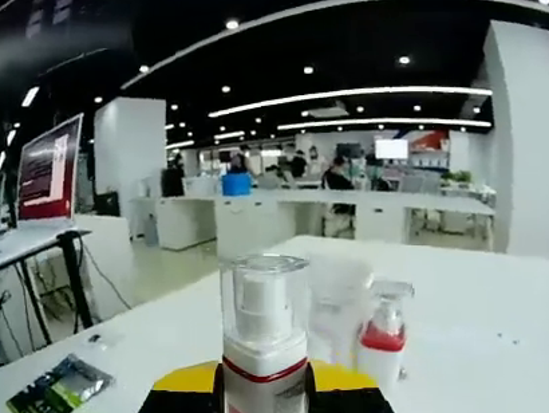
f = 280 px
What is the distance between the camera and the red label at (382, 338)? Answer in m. Roughly 0.195 metres from the viewpoint.
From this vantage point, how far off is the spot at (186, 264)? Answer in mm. The spot at (186, 264) sits about 3085 millimetres away.
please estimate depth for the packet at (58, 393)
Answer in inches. The packet at (58, 393) sits about 9.2 inches away.
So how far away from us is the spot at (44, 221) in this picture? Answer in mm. It's 497 millimetres away.
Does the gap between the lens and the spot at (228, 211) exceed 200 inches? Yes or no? No
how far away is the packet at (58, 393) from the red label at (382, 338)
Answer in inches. Straight line: 16.0 inches.
